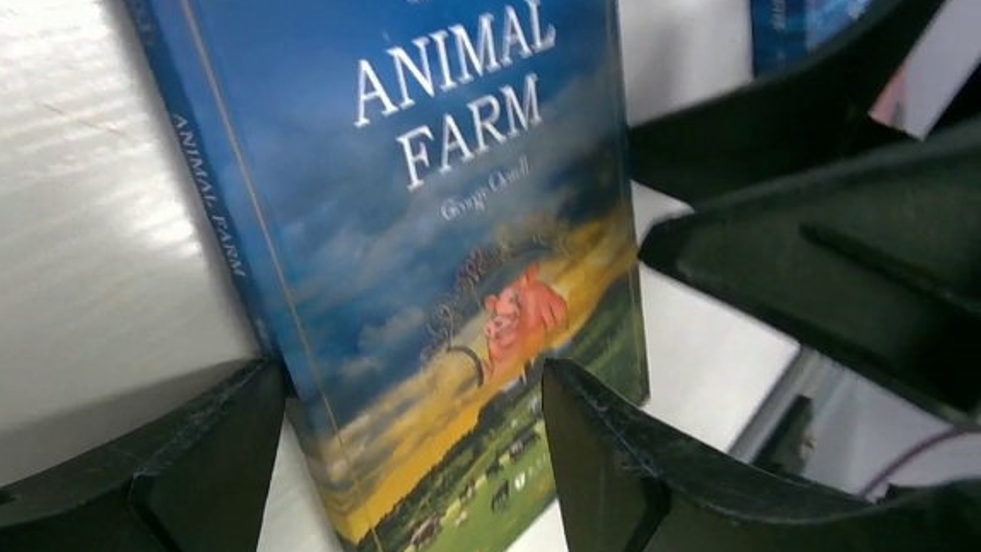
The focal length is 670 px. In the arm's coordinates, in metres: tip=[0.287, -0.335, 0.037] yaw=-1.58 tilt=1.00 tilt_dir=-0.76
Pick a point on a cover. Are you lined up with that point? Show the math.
Cover: at (452, 170)
Going straight down, the gripper lands at: (367, 357)
Gap right in the picture ≈ 0.026 m
Gap up in the picture ≈ 0.043 m
Picture right, in the arm's axes = (cos(yaw), sin(yaw)) = (cos(-1.58), sin(-1.58)) = (-0.009, -1.000)
Picture up, in the arm's axes = (-sin(yaw), cos(yaw)) = (1.000, -0.009)
Move = gap right · picture right + gap up · picture up = 0.026 · (-0.009, -1.000) + 0.043 · (1.000, -0.009) = (0.043, -0.026) m
New position = tip + move = (0.287, -0.335) + (0.043, -0.026) = (0.330, -0.361) m
Distance to move = √(0.043² + (-0.026)²) = 0.050 m
Lined up (within 0.02 m)? 0.050 ≥ 0.02, so no
